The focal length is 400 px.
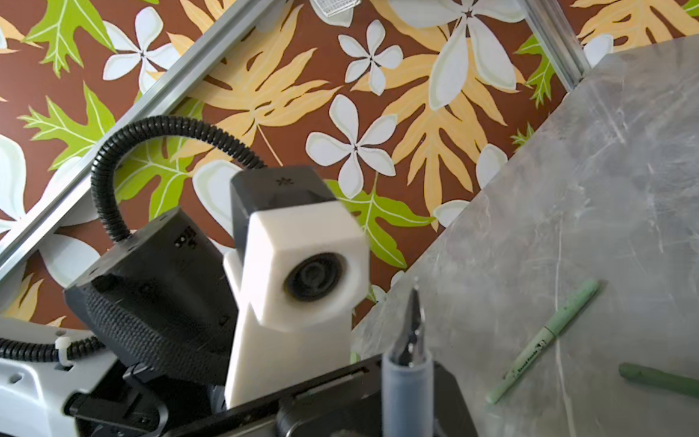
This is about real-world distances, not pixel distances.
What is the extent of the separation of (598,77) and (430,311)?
16.85 inches

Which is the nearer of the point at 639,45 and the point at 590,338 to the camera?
the point at 590,338

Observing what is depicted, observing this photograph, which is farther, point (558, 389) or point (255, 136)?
point (255, 136)

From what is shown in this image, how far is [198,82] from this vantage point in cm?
60.0

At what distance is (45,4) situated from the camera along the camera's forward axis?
0.56 m

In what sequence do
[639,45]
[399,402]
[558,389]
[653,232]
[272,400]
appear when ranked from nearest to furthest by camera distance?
[399,402] → [272,400] → [558,389] → [653,232] → [639,45]

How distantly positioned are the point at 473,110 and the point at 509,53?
10.9 centimetres

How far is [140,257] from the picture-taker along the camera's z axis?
0.19 meters

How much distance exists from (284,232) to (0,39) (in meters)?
0.62

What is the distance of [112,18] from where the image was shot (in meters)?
0.57

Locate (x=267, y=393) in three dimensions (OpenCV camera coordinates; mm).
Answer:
(-31, 65, 160)

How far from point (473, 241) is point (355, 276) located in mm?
449

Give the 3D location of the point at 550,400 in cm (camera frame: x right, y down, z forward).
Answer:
(16.1, 13.6, 29.8)

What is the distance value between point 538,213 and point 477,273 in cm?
10.2

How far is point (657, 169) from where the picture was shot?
0.38m

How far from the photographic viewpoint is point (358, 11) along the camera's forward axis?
626mm

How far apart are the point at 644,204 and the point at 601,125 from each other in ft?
0.60

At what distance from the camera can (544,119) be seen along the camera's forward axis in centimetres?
71.3

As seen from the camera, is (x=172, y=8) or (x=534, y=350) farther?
(x=172, y=8)

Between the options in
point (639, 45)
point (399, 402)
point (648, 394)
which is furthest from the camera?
point (639, 45)

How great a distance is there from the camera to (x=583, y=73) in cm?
67.8

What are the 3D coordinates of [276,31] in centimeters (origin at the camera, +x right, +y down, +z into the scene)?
(-9.8, -24.5, 61.0)

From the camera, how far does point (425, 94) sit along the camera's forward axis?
0.67m
